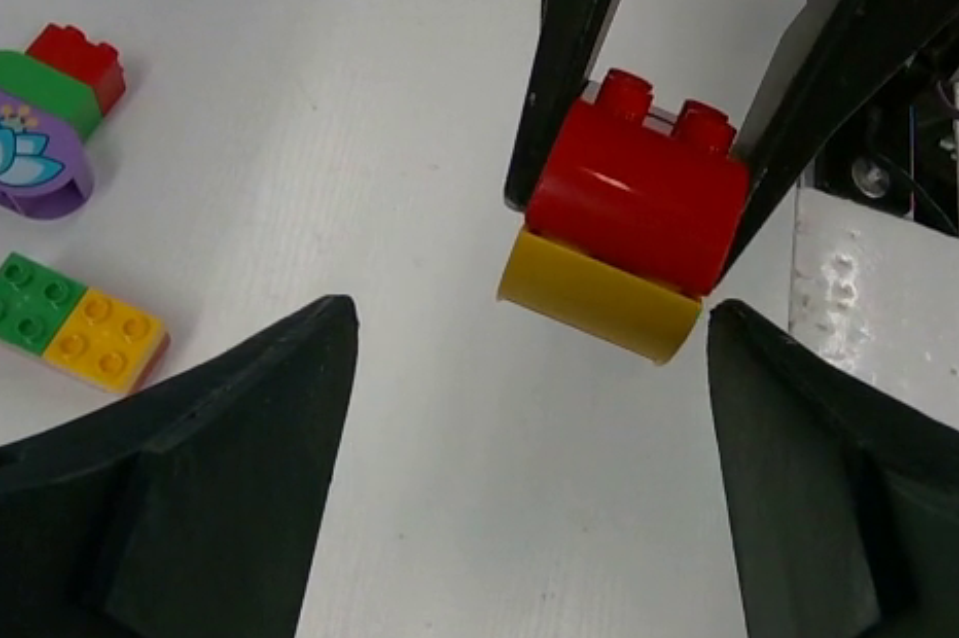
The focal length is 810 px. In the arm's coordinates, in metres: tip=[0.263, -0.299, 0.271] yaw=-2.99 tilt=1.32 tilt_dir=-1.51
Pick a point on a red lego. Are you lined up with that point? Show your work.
Red lego: pixel (643, 192)
Where the gripper would land if lowered straight down: (525, 316)
Error right in the image ~ 0.009 m
Error up in the image ~ 0.011 m
Image right, in the arm's axes = (cos(yaw), sin(yaw)) = (cos(-2.99), sin(-2.99)) = (-0.989, -0.151)
Image up, in the arm's axes = (-sin(yaw), cos(yaw)) = (0.151, -0.989)
Move = error right * image right + error up * image up = 0.009 * (-0.989, -0.151) + 0.011 * (0.151, -0.989) = (-0.007, -0.012) m
Goal = tip + move = (0.263, -0.299) + (-0.007, -0.012) = (0.256, -0.311) m
Length of the move = sqrt((-0.007)**2 + (-0.012)**2) = 0.014 m
Lined up (within 0.02 m)? 0.014 < 0.02, so yes
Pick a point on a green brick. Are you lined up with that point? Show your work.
Green brick: pixel (25, 303)
Where the gripper would land if lowered straight down: (525, 316)
Error right in the image ~ -0.139 m
Error up in the image ~ 0.051 m
Image right, in the arm's axes = (cos(yaw), sin(yaw)) = (cos(-2.99), sin(-2.99)) = (-0.989, -0.151)
Image up, in the arm's axes = (-sin(yaw), cos(yaw)) = (0.151, -0.989)
Move = error right * image right + error up * image up = -0.139 * (-0.989, -0.151) + 0.051 * (0.151, -0.989) = (0.145, -0.029) m
Goal = tip + move = (0.263, -0.299) + (0.145, -0.029) = (0.408, -0.328) m
Length of the move = sqrt(0.145**2 + (-0.029)**2) = 0.148 m
Lined up (within 0.02 m)? 0.148 >= 0.02, so no
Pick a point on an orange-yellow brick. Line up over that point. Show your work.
Orange-yellow brick: pixel (108, 344)
Where the gripper would land if lowered straight down: (525, 316)
Error right in the image ~ -0.108 m
Error up in the image ~ 0.038 m (measured in the arm's xy plane; from this camera angle, the point appears below the landing spot)
Image right, in the arm's axes = (cos(yaw), sin(yaw)) = (cos(-2.99), sin(-2.99)) = (-0.989, -0.151)
Image up, in the arm's axes = (-sin(yaw), cos(yaw)) = (0.151, -0.989)
Move = error right * image right + error up * image up = -0.108 * (-0.989, -0.151) + 0.038 * (0.151, -0.989) = (0.113, -0.021) m
Goal = tip + move = (0.263, -0.299) + (0.113, -0.021) = (0.376, -0.320) m
Length of the move = sqrt(0.113**2 + (-0.021)**2) = 0.115 m
Lined up before the move (within 0.02 m)? 0.115 >= 0.02, so no
